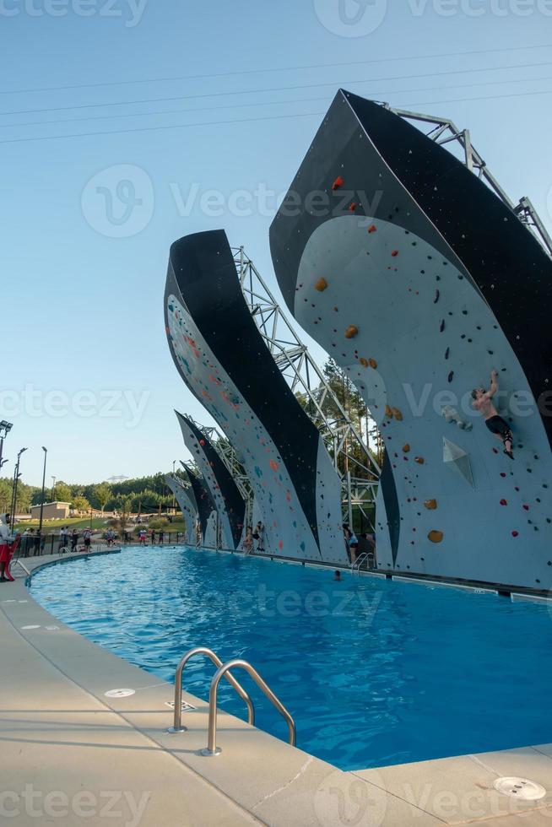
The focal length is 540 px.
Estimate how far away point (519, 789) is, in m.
2.311
